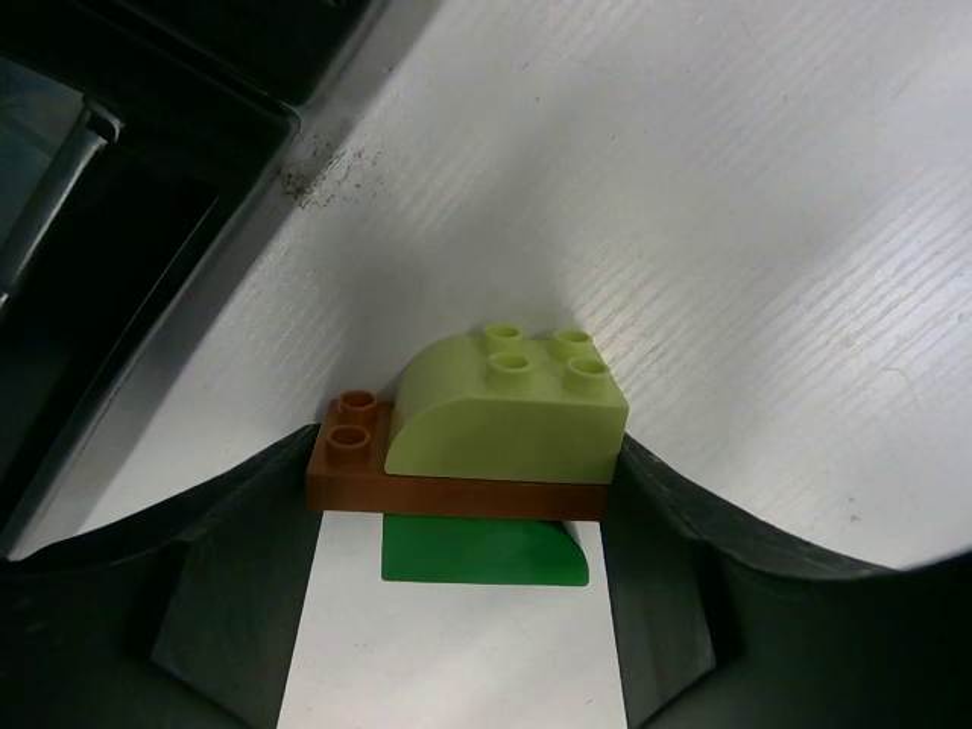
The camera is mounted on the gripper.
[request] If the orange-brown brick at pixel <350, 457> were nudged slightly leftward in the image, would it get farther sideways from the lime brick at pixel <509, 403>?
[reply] Yes.
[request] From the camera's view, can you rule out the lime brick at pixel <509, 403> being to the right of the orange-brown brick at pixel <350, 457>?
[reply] No.
